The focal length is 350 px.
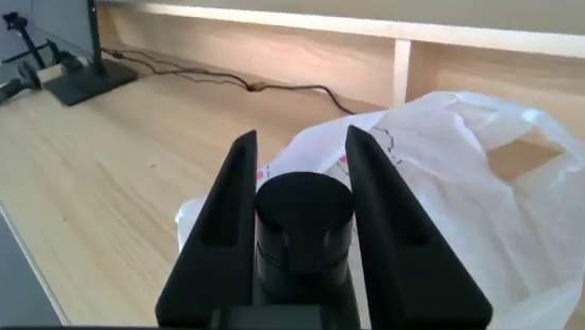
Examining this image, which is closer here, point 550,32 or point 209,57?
point 550,32

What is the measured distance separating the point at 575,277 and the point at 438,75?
283 mm

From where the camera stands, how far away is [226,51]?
0.739 m

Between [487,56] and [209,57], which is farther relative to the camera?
[209,57]

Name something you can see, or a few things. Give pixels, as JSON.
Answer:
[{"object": "bag", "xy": [469, 167]}]

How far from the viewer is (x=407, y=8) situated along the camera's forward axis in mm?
381

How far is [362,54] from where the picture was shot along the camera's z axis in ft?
1.721

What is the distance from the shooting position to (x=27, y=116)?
70.2cm

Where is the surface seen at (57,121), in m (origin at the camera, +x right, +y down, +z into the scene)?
(-0.472, -0.086, 0.664)

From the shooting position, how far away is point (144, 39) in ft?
3.111

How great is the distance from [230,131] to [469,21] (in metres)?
0.371

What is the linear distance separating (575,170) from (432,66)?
21.3 cm

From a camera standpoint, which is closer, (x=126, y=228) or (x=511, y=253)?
(x=511, y=253)

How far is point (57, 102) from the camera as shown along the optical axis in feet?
2.439

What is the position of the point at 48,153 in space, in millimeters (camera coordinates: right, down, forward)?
(-419, -20, 569)

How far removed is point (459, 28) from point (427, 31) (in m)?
0.029

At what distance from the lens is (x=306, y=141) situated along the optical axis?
34.7 centimetres

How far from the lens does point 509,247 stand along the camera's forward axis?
28.7 cm
